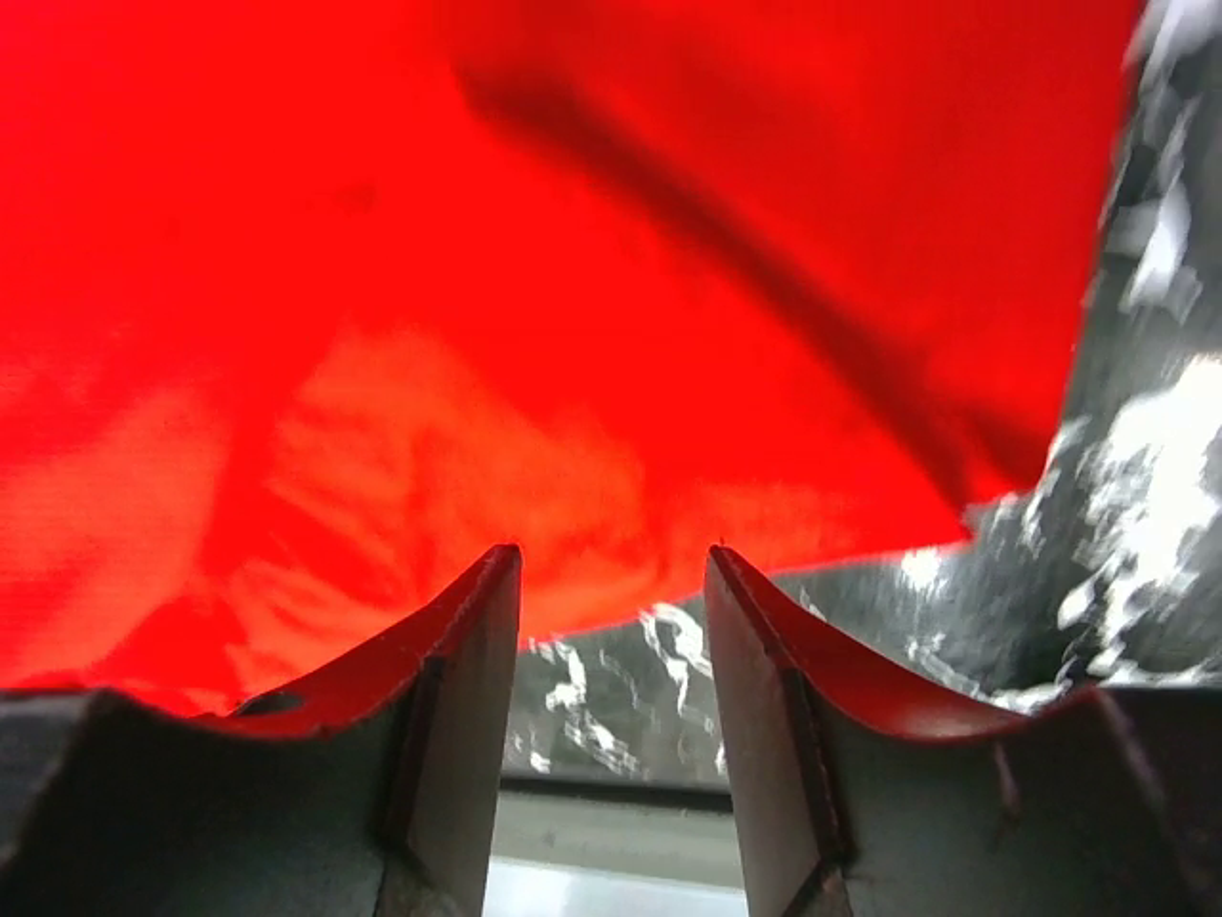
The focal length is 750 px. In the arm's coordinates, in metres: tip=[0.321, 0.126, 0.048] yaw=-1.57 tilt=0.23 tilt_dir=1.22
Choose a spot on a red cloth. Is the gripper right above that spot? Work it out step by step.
Red cloth: pixel (384, 287)
Where the gripper would land: (645, 439)
Error right in the picture ≈ -0.056 m
Error up in the picture ≈ 0.034 m
Picture right, in the arm's axes = (cos(yaw), sin(yaw)) = (cos(-1.57), sin(-1.57)) = (0.001, -1.000)
Picture up, in the arm's axes = (-sin(yaw), cos(yaw)) = (1.000, 0.001)
Move = error right × picture right + error up × picture up = -0.056 × (0.001, -1.000) + 0.034 × (1.000, 0.001) = (0.034, 0.056) m
Goal = tip + move = (0.321, 0.126) + (0.034, 0.056) = (0.355, 0.182) m
Length of the move = √(0.034² + 0.056²) = 0.066 m
Lined up (within 0.02 m)? 0.066 ≥ 0.02, so no
